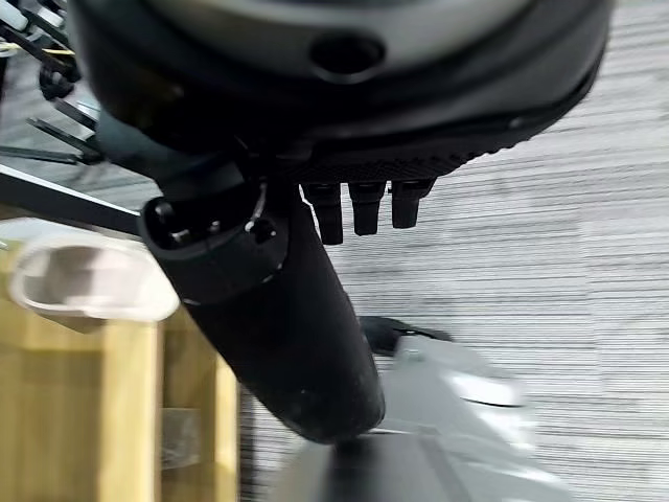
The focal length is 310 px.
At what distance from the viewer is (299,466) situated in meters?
0.105

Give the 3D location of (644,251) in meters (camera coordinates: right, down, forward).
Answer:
(0.488, -0.015, 0.494)

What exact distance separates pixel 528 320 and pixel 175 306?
0.530m

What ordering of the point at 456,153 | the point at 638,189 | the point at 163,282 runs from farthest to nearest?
the point at 638,189
the point at 163,282
the point at 456,153

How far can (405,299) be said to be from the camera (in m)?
0.577

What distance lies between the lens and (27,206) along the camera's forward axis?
0.896 feet

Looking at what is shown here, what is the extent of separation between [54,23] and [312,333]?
4.151 ft

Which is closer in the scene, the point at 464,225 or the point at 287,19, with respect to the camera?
the point at 287,19

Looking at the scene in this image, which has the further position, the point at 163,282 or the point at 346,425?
the point at 163,282

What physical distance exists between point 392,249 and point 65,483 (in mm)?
576

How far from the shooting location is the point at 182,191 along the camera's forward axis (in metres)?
0.062

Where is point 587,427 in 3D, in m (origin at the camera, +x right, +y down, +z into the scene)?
(0.392, 0.255, 0.485)

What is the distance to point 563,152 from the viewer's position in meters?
0.545

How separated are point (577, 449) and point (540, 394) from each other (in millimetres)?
91

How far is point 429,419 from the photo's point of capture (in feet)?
0.566

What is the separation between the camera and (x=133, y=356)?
1.269ft

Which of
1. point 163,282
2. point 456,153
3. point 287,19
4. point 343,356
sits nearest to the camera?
point 287,19

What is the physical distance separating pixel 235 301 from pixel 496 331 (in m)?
0.562

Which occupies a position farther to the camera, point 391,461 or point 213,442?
point 213,442

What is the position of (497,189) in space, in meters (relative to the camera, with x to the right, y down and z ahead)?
(0.292, -0.127, 0.564)

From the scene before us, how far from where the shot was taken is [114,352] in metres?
0.394

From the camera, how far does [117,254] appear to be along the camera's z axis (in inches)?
15.04

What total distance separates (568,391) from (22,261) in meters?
0.768
